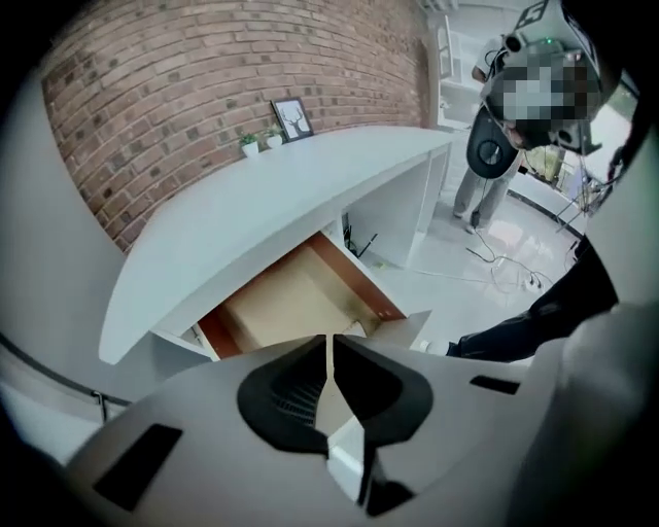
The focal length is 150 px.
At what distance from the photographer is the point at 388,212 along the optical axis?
0.812m

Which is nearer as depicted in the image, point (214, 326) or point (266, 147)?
point (214, 326)

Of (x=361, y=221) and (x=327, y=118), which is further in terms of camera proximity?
(x=361, y=221)

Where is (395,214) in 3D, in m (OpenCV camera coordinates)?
(0.355, -0.262, 0.789)

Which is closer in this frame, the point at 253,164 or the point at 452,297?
the point at 253,164

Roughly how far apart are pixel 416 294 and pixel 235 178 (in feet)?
3.569

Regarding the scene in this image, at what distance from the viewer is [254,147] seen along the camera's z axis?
0.477 metres

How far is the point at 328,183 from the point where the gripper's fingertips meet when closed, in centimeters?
15.8

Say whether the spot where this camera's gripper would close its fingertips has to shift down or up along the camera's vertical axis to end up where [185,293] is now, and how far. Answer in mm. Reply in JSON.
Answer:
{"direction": "up", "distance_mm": 29}

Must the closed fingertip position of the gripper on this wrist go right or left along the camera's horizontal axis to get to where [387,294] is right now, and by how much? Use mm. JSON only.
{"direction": "right", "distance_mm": 101}

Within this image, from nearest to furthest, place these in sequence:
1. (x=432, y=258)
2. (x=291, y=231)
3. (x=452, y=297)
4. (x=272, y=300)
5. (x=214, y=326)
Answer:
1. (x=291, y=231)
2. (x=214, y=326)
3. (x=272, y=300)
4. (x=452, y=297)
5. (x=432, y=258)

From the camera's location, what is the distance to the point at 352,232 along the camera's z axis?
1113mm

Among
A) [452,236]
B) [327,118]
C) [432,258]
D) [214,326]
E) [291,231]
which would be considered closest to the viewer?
[291,231]

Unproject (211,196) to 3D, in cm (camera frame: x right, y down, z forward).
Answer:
(-22.5, -12.7, 24.1)

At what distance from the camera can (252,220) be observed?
0.139 m

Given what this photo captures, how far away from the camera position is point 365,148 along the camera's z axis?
0.293 metres

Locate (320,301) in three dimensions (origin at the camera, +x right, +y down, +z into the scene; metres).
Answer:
(-0.022, 0.089, 0.358)

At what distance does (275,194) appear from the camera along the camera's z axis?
175 mm

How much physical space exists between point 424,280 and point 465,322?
1.288 ft

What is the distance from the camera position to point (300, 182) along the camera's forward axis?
0.615 ft

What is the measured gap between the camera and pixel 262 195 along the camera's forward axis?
0.182m

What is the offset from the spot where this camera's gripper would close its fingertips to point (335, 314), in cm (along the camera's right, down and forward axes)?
(0.3, 6.7, 24.3)

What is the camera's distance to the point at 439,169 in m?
0.726

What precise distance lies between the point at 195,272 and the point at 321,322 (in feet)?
0.941

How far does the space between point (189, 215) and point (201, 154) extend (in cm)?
45.5

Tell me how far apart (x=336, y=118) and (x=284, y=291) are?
96.6 cm

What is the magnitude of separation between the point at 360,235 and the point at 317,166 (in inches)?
34.85
